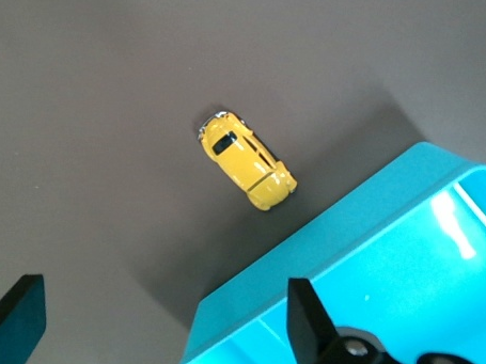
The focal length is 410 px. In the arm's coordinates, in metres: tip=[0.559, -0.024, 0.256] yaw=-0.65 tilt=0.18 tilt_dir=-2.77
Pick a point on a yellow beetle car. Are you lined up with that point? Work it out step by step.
Yellow beetle car: pixel (231, 144)
Where the gripper would land: (207, 130)
Offset right in the image ≈ 0.024 m
Offset up in the image ≈ -0.010 m
Image right, in the arm's axes = (cos(yaw), sin(yaw)) = (cos(-0.65), sin(-0.65)) = (0.796, -0.605)
Image up, in the arm's axes = (-sin(yaw), cos(yaw)) = (0.605, 0.796)
Move = offset right × image right + offset up × image up = 0.024 × (0.796, -0.605) + (-0.010) × (0.605, 0.796) = (0.013, -0.022) m
New position = tip + move = (0.559, -0.024) + (0.013, -0.022) = (0.572, -0.046) m
Length of the move = √(0.013² + (-0.022)²) = 0.026 m
Lined up (within 0.02 m)? 0.026 ≥ 0.02, so no
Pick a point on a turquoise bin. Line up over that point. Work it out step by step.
Turquoise bin: pixel (421, 262)
Where the gripper would land: (207, 130)
Offset right in the image ≈ 0.223 m
Offset up in the image ≈ -0.142 m
Image right, in the arm's axes = (cos(yaw), sin(yaw)) = (cos(-0.65), sin(-0.65)) = (0.796, -0.605)
Image up, in the arm's axes = (-sin(yaw), cos(yaw)) = (0.605, 0.796)
Move = offset right × image right + offset up × image up = 0.223 × (0.796, -0.605) + (-0.142) × (0.605, 0.796) = (0.092, -0.248) m
New position = tip + move = (0.559, -0.024) + (0.092, -0.248) = (0.651, -0.272) m
Length of the move = √(0.092² + (-0.248)²) = 0.265 m
Already lined up (within 0.02 m)? 0.265 ≥ 0.02, so no
